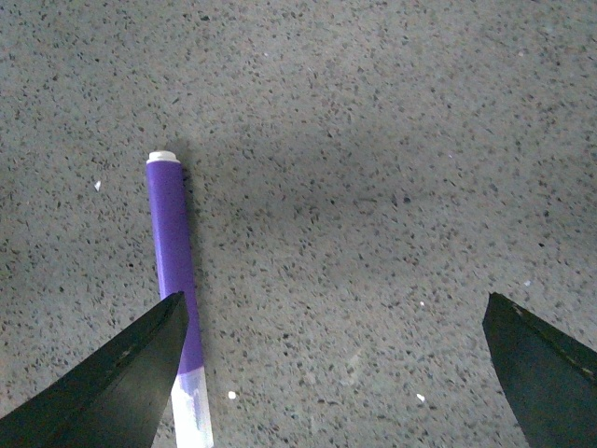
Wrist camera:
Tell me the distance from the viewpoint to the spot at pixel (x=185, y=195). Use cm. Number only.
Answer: 17.4
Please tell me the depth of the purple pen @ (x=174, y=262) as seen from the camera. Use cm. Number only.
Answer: 16.1
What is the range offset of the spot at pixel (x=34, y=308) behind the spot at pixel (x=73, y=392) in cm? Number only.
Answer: 11.1
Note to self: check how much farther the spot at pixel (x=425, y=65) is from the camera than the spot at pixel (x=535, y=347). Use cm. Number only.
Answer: 9.0
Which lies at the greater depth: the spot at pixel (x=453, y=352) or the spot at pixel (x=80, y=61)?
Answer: spot at pixel (x=80, y=61)
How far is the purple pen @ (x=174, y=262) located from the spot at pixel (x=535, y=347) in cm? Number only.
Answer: 13.3
